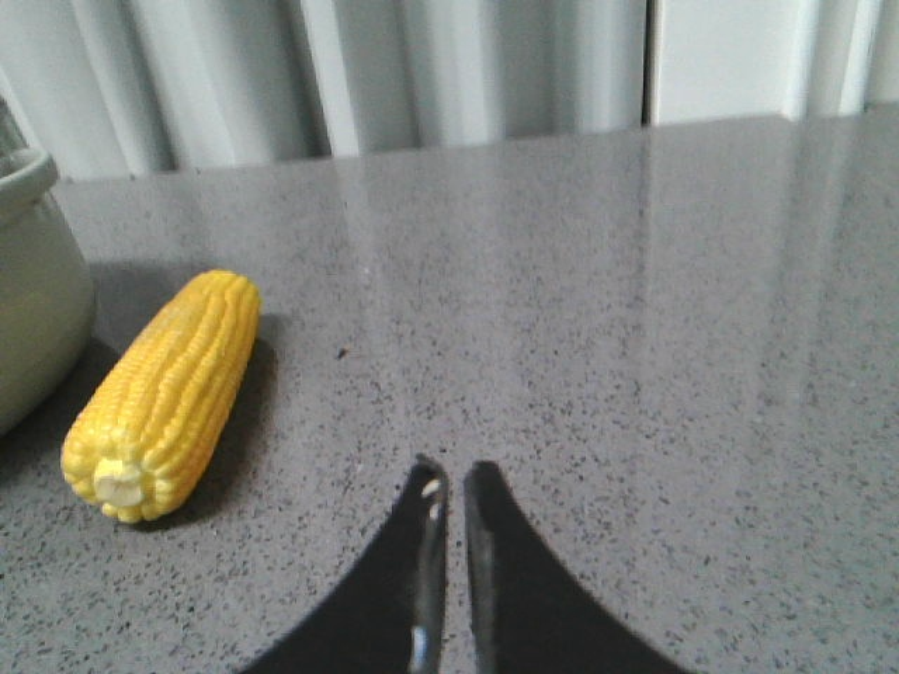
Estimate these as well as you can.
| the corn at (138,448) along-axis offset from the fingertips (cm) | 11.2 |
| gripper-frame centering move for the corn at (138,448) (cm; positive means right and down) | (-10.9, 5.4) |
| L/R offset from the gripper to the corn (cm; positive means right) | -10.9 |
